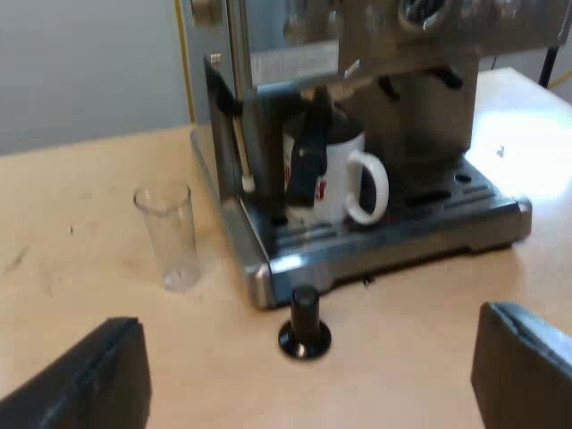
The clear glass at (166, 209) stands 11 centimeters high.
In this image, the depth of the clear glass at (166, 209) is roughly 54 centimeters.
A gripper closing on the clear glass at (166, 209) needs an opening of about 4 centimeters.
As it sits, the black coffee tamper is 7 centimeters tall.
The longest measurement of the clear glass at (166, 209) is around 11 centimeters.
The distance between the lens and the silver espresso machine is 45 centimeters.
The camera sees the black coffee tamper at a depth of 49 centimeters.
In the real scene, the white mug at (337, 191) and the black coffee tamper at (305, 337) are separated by 15 centimeters, point to point.
